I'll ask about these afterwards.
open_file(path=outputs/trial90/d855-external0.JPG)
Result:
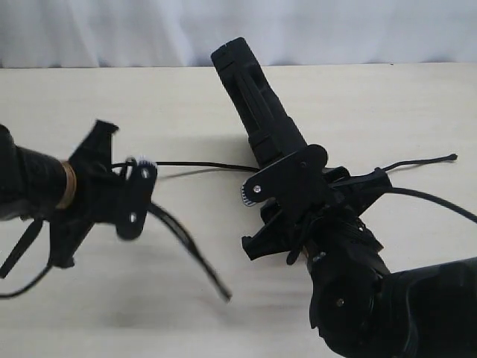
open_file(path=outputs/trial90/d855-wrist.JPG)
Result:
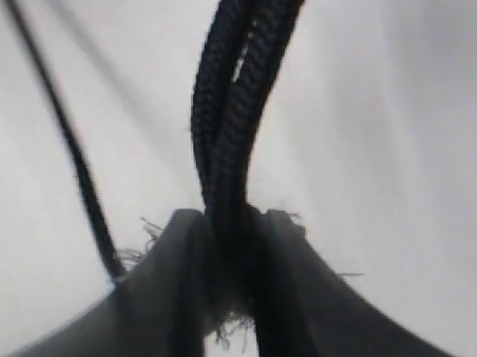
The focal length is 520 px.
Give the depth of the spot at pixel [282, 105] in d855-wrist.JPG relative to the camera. 19.9 centimeters
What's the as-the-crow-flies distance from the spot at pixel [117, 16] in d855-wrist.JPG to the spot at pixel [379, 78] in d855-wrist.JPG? 11.7 centimeters
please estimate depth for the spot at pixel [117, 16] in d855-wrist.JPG 22.1 centimeters
